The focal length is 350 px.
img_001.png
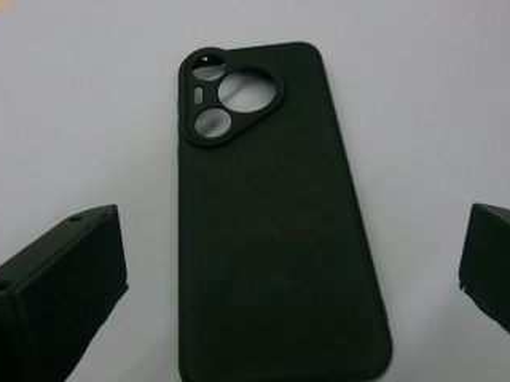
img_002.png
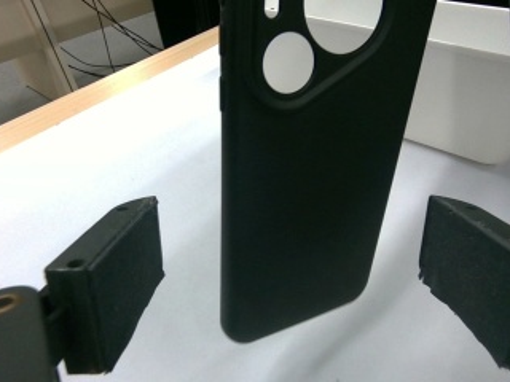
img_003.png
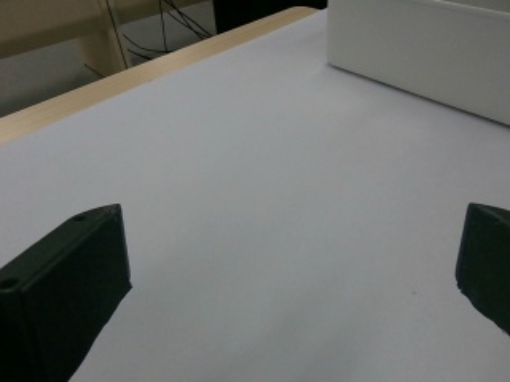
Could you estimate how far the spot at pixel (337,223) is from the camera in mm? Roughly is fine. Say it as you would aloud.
two hundred fifty-one millimetres
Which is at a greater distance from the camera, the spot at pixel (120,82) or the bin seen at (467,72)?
the spot at pixel (120,82)
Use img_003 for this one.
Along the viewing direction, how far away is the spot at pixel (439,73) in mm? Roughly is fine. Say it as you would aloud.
three hundred thirty-four millimetres
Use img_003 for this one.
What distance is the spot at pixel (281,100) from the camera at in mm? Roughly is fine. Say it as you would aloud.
three hundred seventy-six millimetres
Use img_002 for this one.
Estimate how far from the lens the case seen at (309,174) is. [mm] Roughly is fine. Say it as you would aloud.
one hundred millimetres
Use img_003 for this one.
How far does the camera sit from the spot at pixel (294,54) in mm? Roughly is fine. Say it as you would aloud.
four hundred sixty millimetres
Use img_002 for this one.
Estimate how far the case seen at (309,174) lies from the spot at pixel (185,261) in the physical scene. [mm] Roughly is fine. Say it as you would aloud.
one hundred sixty-three millimetres
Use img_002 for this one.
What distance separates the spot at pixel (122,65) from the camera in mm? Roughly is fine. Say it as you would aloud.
one thousand seven hundred forty-one millimetres
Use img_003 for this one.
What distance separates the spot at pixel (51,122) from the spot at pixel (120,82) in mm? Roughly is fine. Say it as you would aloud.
one hundred ten millimetres
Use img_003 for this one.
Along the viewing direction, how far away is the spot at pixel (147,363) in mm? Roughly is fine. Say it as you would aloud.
one hundred eighty-five millimetres
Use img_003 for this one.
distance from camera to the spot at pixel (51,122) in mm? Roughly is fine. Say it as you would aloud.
three hundred eighty-seven millimetres
